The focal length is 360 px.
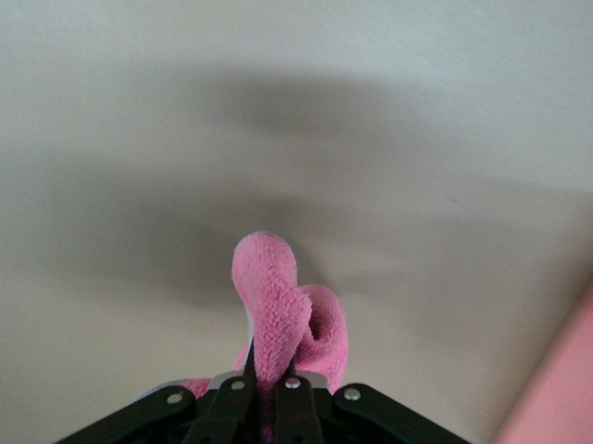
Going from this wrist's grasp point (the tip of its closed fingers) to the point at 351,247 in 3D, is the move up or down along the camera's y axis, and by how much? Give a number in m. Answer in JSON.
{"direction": "up", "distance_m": 0.039}

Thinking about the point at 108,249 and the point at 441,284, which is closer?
the point at 441,284

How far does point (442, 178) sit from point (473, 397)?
9.10 inches

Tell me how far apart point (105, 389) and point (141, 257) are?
0.207 metres

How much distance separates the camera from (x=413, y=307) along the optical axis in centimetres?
32.5

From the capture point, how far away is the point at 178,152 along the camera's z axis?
0.301 m

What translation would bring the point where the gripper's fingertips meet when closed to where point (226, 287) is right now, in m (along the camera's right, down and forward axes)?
(-0.059, 0.002, 0.183)

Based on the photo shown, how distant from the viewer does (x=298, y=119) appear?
276 millimetres

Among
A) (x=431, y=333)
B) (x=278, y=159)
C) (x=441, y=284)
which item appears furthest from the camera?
(x=431, y=333)

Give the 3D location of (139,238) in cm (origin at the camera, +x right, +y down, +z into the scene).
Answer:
(-15.2, 1.4, 34.0)

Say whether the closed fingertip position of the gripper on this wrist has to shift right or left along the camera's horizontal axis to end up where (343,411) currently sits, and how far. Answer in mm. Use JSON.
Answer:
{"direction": "right", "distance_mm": 24}

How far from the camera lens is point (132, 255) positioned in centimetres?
34.9

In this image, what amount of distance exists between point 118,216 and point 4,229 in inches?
5.22

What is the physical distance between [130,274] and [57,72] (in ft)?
0.622

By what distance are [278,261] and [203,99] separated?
0.600 ft

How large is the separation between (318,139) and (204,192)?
0.110m

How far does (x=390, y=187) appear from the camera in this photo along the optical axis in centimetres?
28.6

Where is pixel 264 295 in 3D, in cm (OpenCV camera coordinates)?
(-1.3, 2.8, 13.9)

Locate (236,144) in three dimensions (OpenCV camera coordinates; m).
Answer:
(-0.050, -0.064, 0.291)

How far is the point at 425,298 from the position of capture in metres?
0.319

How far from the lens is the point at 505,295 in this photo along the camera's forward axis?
30.7 centimetres

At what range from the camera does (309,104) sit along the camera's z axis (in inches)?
10.65

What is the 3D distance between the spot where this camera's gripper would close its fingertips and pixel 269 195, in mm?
164

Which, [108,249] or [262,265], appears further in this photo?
[108,249]

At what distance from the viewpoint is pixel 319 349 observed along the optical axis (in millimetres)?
169

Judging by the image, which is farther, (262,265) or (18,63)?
(18,63)

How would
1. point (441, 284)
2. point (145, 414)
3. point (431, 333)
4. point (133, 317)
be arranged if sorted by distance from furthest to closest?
1. point (133, 317)
2. point (431, 333)
3. point (441, 284)
4. point (145, 414)
